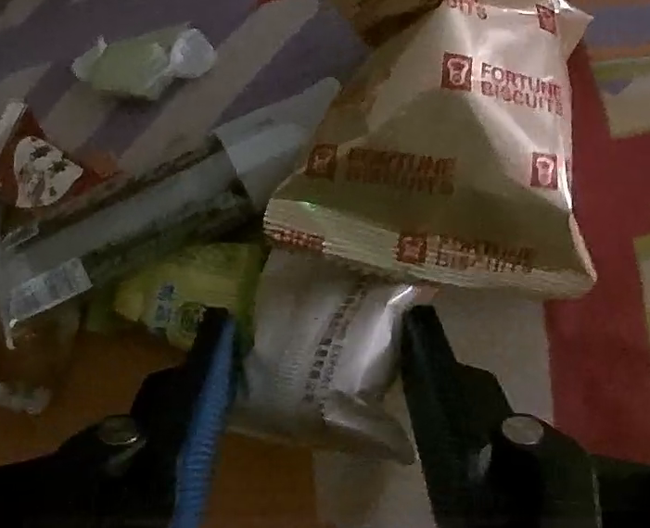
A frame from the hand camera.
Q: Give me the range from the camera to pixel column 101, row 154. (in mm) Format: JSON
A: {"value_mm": 165}
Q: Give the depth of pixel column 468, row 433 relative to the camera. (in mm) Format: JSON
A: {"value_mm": 84}
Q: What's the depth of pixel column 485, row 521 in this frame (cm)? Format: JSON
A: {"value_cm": 7.2}
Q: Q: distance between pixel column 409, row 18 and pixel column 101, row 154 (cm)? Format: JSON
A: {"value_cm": 10.6}
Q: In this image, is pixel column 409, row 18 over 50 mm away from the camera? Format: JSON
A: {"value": true}
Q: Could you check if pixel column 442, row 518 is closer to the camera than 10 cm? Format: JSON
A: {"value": true}
